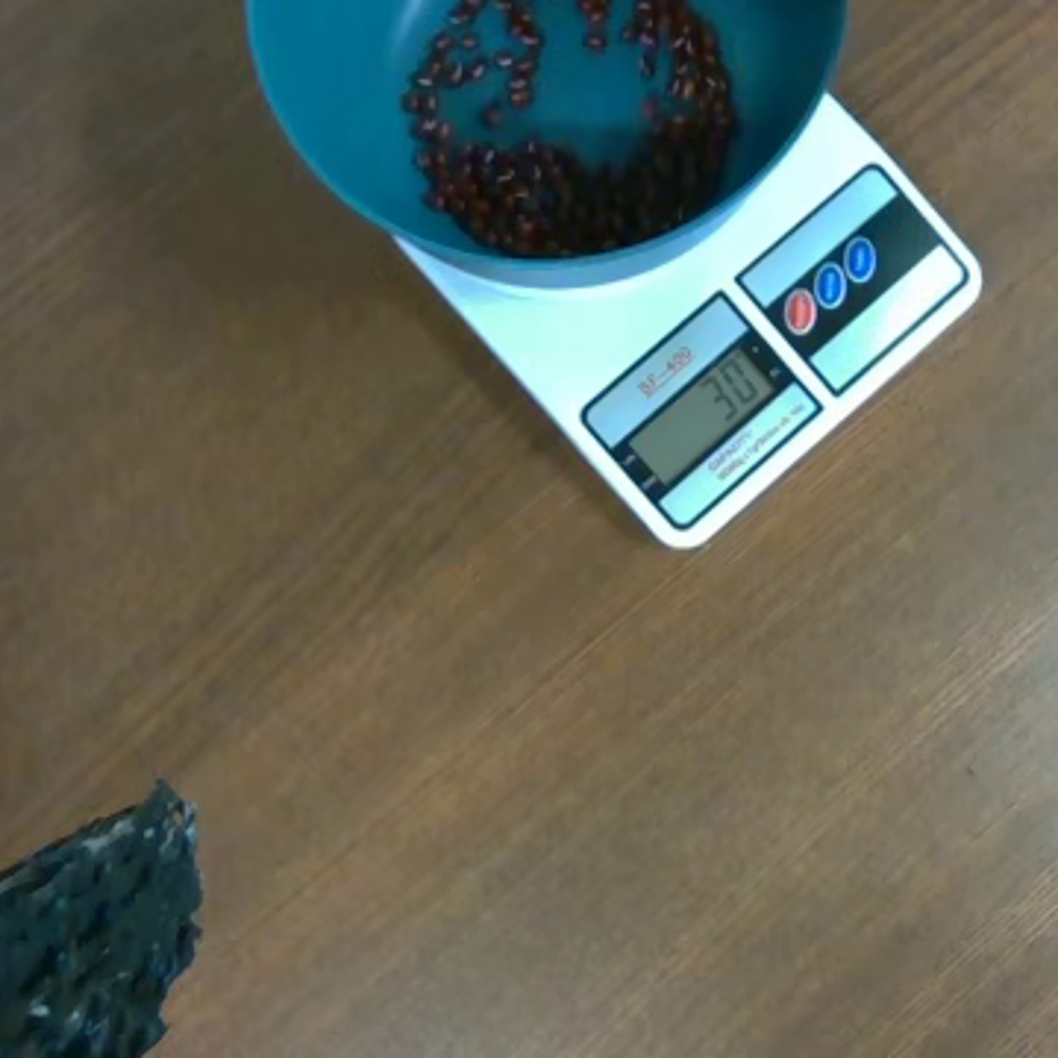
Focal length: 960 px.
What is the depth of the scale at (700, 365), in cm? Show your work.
True size ~ 15.3 cm
Edges: (541, 403), (860, 125)
Apparent size = sqrt((860 - 541)**2 + (403 - 125)**2) = 423 px
Depth = focal length * true size / apparent size = 960 * 15.3 / 423 = 34.7 cm
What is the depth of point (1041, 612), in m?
0.344
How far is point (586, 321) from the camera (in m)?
0.334
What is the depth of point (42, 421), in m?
0.356
